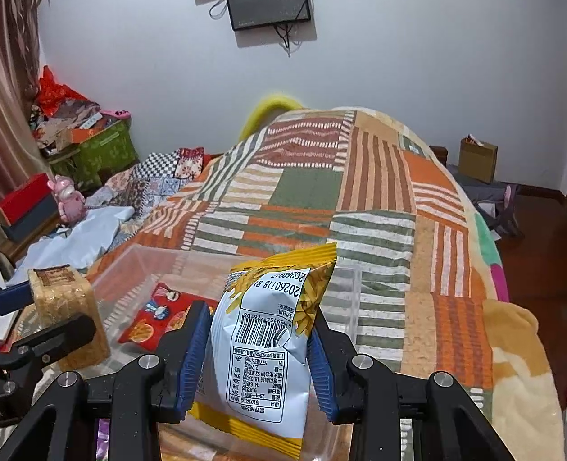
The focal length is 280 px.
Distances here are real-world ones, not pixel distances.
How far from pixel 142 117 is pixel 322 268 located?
186.4cm

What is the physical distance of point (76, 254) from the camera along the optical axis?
608mm

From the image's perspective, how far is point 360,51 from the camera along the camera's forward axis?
1.169m

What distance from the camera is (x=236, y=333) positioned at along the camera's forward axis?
94 mm

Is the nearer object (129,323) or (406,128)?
(129,323)

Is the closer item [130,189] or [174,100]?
[130,189]

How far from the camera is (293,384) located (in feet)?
0.288

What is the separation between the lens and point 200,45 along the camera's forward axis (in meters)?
1.236

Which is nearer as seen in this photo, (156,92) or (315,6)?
(315,6)

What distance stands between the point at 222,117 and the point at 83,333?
1.586 meters

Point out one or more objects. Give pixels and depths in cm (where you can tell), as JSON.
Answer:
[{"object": "yellow-and-white snack packet", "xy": [269, 349], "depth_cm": 9.1}, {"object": "clear bin", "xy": [346, 303]}, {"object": "striped bedspread", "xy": [351, 195], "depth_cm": 43.6}]

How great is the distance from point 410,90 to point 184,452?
1.617m

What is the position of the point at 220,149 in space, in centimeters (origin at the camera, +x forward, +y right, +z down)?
(163.7, -37.7, -50.0)

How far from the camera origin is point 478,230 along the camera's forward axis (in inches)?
14.99

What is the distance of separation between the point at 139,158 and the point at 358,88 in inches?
58.99

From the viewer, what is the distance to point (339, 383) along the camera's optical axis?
7.0 cm

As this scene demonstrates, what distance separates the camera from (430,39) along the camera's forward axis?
1.036 metres

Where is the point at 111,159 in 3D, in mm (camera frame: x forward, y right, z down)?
(1413, -1025, -446)
